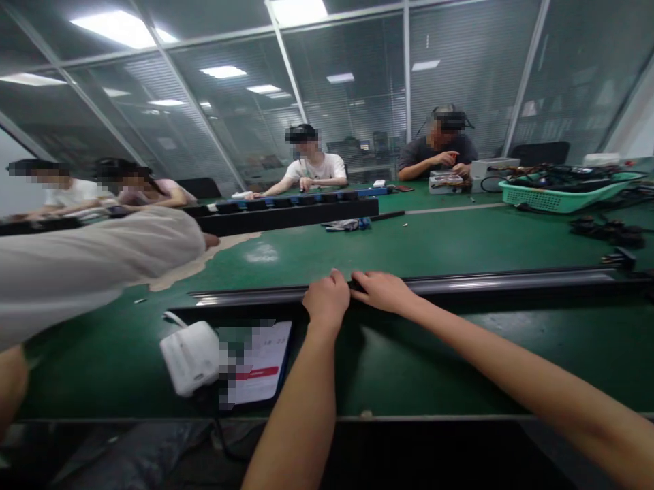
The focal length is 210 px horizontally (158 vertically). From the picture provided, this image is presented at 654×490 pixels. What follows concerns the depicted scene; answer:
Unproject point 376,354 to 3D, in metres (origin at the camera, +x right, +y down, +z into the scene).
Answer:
(0.079, 0.229, 0.316)

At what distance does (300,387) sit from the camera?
0.251 m

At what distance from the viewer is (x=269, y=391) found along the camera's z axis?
0.289m

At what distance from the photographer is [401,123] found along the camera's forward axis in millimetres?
4432

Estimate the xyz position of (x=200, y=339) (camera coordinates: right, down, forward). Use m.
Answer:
(-0.202, 0.209, 0.394)

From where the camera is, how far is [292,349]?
1.151 feet

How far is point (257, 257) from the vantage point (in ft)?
2.372

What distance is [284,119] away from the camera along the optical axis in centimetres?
631.8

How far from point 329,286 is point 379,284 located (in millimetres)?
80

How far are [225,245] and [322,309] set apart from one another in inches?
26.57

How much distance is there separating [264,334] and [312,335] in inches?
5.40

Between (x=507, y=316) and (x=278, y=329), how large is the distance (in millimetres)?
426

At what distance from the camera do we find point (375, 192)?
3.933 feet

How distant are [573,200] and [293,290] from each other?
0.941m

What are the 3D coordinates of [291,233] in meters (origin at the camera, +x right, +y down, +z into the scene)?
(-0.129, -0.059, 0.887)

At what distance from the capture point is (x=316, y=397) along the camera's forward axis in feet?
0.795

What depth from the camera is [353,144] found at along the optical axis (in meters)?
3.836
